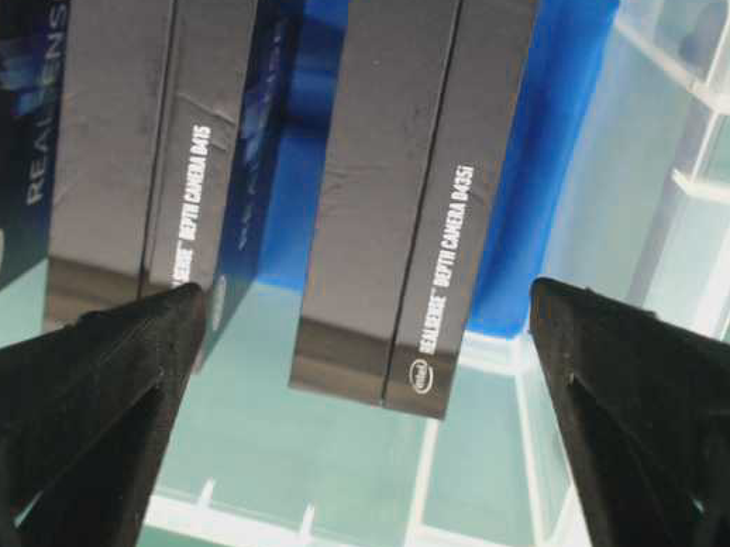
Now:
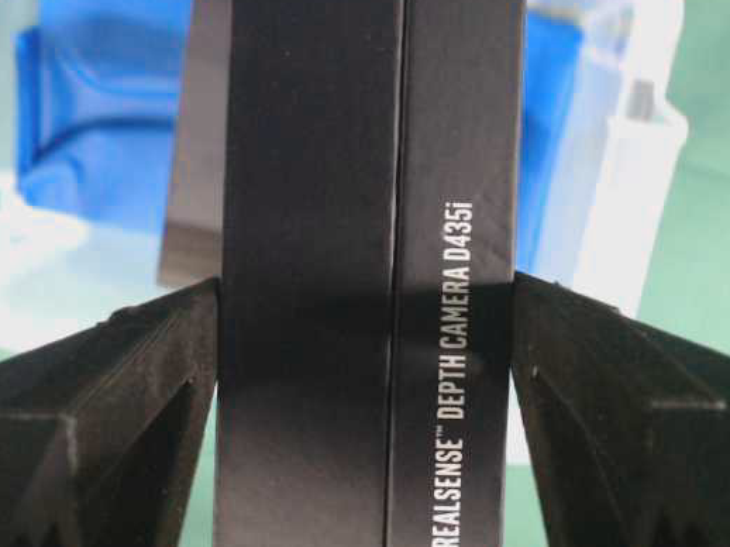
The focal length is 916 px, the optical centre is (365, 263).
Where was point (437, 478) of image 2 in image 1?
out of view
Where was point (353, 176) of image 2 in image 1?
out of view
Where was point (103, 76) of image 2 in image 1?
out of view
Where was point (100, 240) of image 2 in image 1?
out of view
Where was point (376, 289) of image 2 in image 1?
out of view
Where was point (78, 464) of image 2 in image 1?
on the gripper
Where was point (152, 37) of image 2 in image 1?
out of view
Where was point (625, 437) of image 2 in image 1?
on the gripper
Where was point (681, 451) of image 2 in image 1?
on the gripper
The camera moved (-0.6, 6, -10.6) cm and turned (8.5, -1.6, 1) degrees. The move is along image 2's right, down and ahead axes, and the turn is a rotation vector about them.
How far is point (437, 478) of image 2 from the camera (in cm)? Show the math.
In image 1: out of view, so can't triangulate
Estimated depth ≈ 14.1 cm
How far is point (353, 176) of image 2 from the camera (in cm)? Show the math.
In image 1: out of view, so can't triangulate
Estimated depth ≈ 14.1 cm
